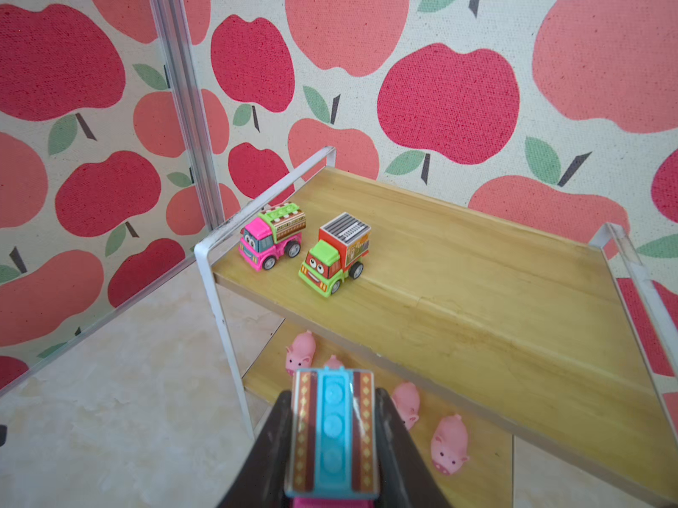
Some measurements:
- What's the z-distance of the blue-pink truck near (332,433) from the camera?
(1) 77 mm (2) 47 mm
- (1)
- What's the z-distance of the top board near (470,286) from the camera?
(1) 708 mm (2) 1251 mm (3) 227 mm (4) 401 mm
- (3)
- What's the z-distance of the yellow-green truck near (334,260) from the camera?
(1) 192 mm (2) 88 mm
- (1)
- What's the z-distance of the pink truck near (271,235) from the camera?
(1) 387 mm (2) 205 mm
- (2)
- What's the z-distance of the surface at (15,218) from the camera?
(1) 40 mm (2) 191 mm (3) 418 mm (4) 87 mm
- (3)
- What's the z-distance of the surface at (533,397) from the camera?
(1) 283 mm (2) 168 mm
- (2)
